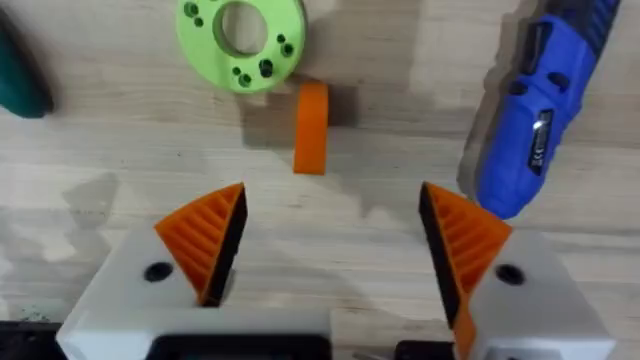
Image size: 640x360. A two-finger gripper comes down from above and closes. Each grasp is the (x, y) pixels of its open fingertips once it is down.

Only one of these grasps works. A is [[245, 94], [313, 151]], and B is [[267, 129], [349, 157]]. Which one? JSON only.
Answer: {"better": "B", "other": "finger_hits_object"}

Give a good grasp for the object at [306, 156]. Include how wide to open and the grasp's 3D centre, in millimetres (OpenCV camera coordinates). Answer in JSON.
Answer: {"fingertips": [[281, 128], [342, 129]], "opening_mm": 41, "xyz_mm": [-8, -30, 242]}

